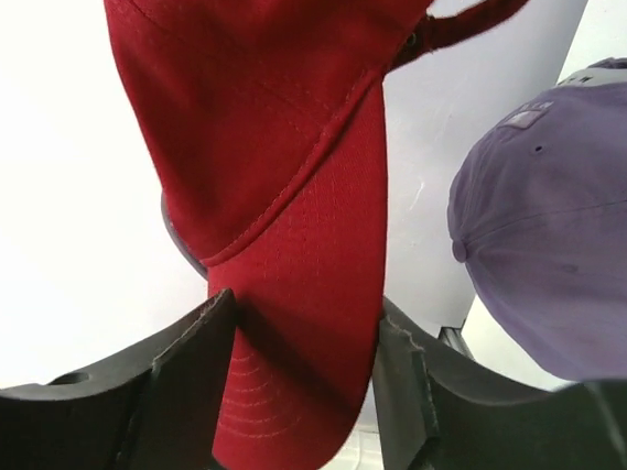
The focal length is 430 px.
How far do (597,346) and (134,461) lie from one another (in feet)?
0.777

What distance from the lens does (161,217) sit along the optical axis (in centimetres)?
78.2

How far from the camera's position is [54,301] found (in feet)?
2.808

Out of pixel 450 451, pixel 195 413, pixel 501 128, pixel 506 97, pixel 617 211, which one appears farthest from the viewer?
pixel 506 97

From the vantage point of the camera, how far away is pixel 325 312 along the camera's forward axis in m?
0.126

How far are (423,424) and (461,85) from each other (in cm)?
71.7

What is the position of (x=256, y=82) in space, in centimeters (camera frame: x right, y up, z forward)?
(-1.6, 4.3, 12.2)

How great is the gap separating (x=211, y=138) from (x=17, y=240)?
33.15 inches

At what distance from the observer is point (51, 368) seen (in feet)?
3.063

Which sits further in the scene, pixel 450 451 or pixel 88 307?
pixel 88 307

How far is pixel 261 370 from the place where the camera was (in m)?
0.140

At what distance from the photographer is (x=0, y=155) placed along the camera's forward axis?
72.7 cm

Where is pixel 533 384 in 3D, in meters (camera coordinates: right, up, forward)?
(0.304, -0.207, 0.579)

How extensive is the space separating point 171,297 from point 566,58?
79.4 cm

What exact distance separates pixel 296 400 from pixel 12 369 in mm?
1060

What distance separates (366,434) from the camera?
579mm

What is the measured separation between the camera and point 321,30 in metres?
0.113

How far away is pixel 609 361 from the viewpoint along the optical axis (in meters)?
0.222

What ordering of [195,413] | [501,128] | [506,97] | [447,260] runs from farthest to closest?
[447,260], [506,97], [501,128], [195,413]

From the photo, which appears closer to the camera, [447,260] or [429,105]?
[429,105]

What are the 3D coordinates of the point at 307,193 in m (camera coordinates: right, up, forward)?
(-0.002, 0.012, 0.124)

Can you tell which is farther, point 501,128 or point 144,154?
point 144,154

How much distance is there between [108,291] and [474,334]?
2.311 feet
